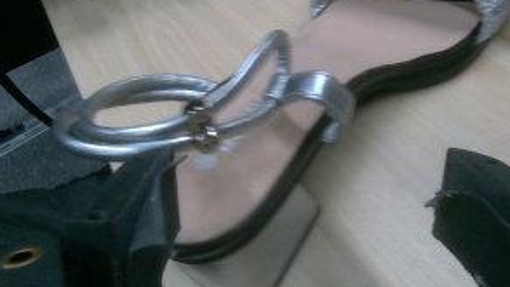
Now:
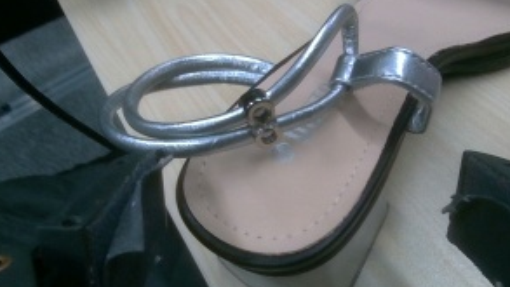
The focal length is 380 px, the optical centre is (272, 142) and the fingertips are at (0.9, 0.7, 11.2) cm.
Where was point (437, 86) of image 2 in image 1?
[348, 104]
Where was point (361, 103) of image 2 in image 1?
[289, 117]
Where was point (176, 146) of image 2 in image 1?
[124, 150]
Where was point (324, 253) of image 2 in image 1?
[232, 242]
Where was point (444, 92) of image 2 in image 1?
[378, 106]
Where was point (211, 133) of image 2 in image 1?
[157, 138]
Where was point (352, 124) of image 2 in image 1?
[279, 135]
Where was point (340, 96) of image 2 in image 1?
[272, 109]
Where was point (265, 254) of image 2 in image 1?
[189, 244]
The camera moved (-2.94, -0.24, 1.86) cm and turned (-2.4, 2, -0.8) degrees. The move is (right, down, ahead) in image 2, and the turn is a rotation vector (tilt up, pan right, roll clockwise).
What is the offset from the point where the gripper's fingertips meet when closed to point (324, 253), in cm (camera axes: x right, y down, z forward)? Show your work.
Same point in image 1: (232, 242)
Lens distortion: small
With the camera's turn undone = (232, 242) rotated by (2.4, -2, 0.8) degrees = (218, 225)
Parallax in x = 218 - 324 = -106 px
Pixels from centre = 218 - 272 = -54 px
Depth = (focal length * move right - pixels from centre * move ahead) / parallax = (380 * (-2.94) - (-54) * 1.86) / (-106) = (-1117.2 - (-100.44)) / (-106) = -1016.76 / (-106) = 9.6 cm
Right of the camera = (x - centre x) * depth / focal length = (324 - 272) * 9.6 / 380 = 1.3 cm
Down from the camera = (y - centre y) * depth / focal length = (253 - 142) * 9.6 / 380 = 2.8 cm
Offset = (right, down, depth) - fingertips = (1.3, 2.8, 9.6) - (0.9, 0.7, 11.2) = (0.4, 2.1, -1.6) cm
Between the fingers? maybe
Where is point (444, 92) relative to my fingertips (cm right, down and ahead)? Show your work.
Same point in image 1: (378, 106)
Lens distortion: small
With the camera's turn undone = (378, 106) rotated by (2.4, -2, 0.8) degrees = (365, 92)
Parallax in x = 365 - 444 = -79 px
Pixels from centre = 365 - 272 = 93 px
Depth = (focal length * move right - pixels from centre * move ahead) / parallax = (380 * (-2.94) - 93 * 1.86) / (-79) = (-1117.2 - 172.98) / (-79) = -1290.18 / (-79) = 16.3 cm
Right of the camera = (x - centre x) * depth / focal length = (444 - 272) * 16.3 / 380 = 7.4 cm
Down from the camera = (y - centre y) * depth / focal length = (92 - 142) * 16.3 / 380 = -2.1 cm
Offset = (right, down, depth) - fingertips = (7.4, -2.1, 16.3) - (0.9, 0.7, 11.2) = (6.5, -2.8, 5.1) cm
Between the fingers? no
